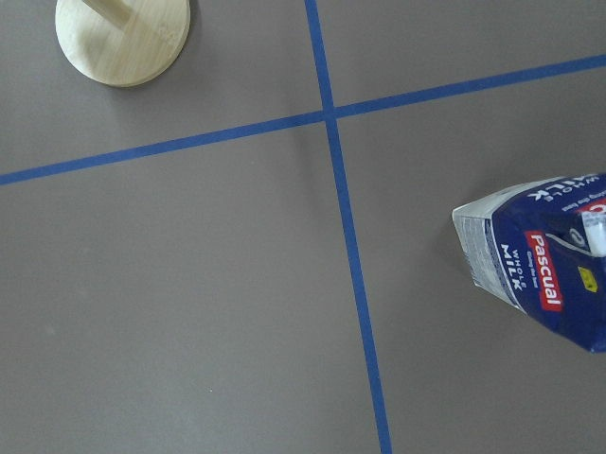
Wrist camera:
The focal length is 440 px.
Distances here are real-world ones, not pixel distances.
range pixel (384,415) to pixel (62,367): 31.0 cm
range pixel (534,187) to pixel (394,24): 20.1 cm
range pixel (434,235) to pixel (213,244): 19.9 cm
more remote of pixel (534,187) and pixel (394,24): pixel (394,24)
lens-to-pixel (384,415) distance: 39.9 cm
camera-to-pixel (399,143) distance: 38.8 cm
depth to pixel (62,367): 42.6 cm
pixel (213,244) depth value: 40.7 cm
